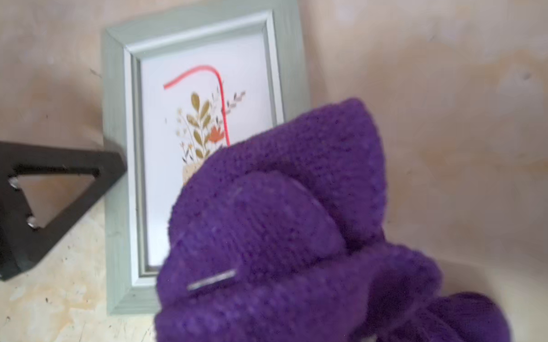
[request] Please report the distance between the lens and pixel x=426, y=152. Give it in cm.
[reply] 19.7cm.
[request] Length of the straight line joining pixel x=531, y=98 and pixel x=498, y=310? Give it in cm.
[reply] 10.9cm.
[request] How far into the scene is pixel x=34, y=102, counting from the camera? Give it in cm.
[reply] 22.8cm.
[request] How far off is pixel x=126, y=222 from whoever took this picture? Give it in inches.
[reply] 7.9in.
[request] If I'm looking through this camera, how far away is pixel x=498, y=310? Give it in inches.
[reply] 6.9in.
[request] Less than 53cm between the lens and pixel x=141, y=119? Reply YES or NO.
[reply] YES.
